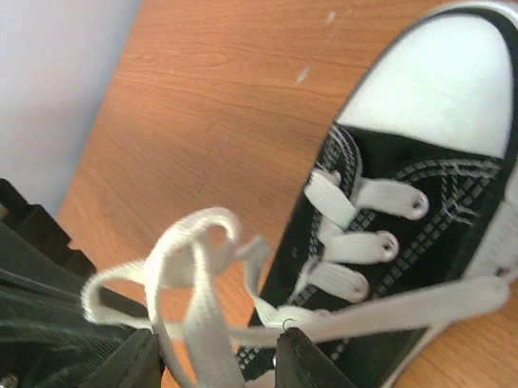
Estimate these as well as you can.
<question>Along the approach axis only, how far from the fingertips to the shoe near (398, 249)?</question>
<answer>37 mm</answer>
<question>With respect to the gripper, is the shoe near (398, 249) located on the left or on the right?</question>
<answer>Right</answer>
